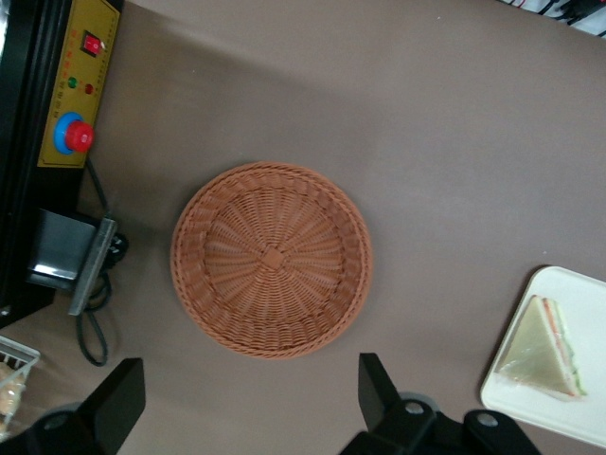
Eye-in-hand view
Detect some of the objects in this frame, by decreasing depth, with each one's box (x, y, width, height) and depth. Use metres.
1. white tray: [481, 266, 125, 181]; 0.591 m
2. brown wicker basket: [171, 162, 201, 196]; 0.570 m
3. wrapped sandwich: [499, 295, 87, 105]; 0.557 m

